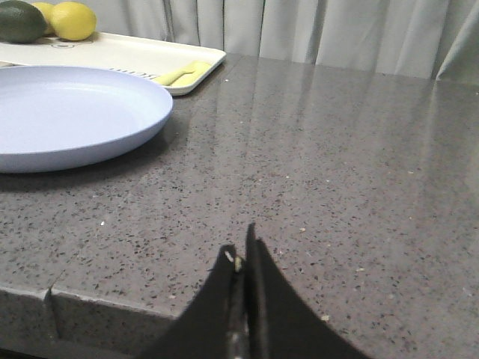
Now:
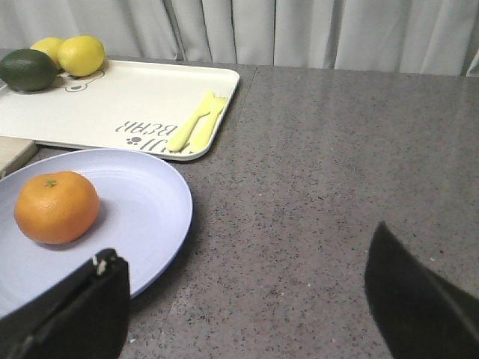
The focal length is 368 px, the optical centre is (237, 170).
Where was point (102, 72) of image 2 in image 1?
[91, 41]
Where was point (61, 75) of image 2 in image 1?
[50, 38]
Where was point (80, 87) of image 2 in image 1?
[67, 46]
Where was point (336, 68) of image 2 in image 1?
[317, 63]
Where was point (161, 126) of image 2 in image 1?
[145, 74]
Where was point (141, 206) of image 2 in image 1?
[117, 114]
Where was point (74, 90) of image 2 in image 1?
[61, 47]
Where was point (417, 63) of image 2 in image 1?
[392, 64]
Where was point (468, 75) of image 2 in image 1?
[438, 79]
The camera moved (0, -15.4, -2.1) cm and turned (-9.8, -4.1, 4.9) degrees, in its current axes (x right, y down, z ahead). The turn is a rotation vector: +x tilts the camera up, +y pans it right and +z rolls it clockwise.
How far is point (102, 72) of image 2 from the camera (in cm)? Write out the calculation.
In image 1: (91, 41)
Lens distortion: small
With the camera's turn undone = (91, 41) rotated by (9.8, 4.1, -4.9) degrees = (97, -17)
Parallax in y = -17 - 72 = -89 px
Pixels from centre = -17 - 170 = -187 px
Depth = (focal length * move down - pixels from centre * move ahead) / parallax = (368 * (-15.4) - (-187) * (-2.1)) / (-89) = (-5667.2 - 392.7) / (-89) = -6059.9 / (-89) = 68.1 cm
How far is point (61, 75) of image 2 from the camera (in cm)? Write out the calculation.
In image 1: (50, 38)
Lens distortion: small
With the camera's turn undone = (50, 38) rotated by (9.8, 4.1, -4.9) degrees = (56, -15)
Parallax in y = -15 - 75 = -90 px
Pixels from centre = -15 - 170 = -185 px
Depth = (focal length * move down - pixels from centre * move ahead) / parallax = (368 * (-15.4) - (-185) * (-2.1)) / (-90) = (-5667.2 - 388.5) / (-90) = -6055.7 / (-90) = 67.3 cm
